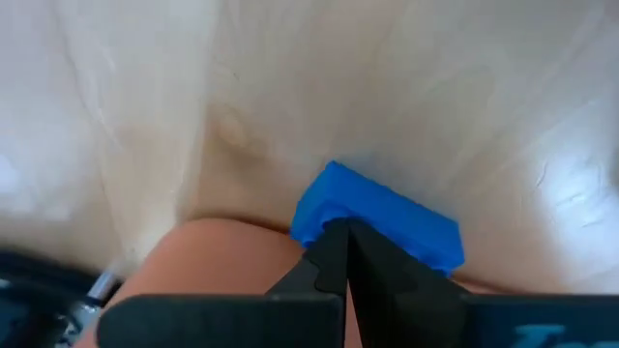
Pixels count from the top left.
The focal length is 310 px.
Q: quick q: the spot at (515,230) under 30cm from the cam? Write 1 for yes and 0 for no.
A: 1
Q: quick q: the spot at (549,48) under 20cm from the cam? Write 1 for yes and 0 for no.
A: 1
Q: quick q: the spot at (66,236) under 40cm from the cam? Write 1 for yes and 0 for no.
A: 1
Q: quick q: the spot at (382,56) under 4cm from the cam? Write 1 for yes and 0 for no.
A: 0
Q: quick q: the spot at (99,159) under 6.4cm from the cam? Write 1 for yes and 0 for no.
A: 0
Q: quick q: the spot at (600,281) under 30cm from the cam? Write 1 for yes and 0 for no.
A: 1
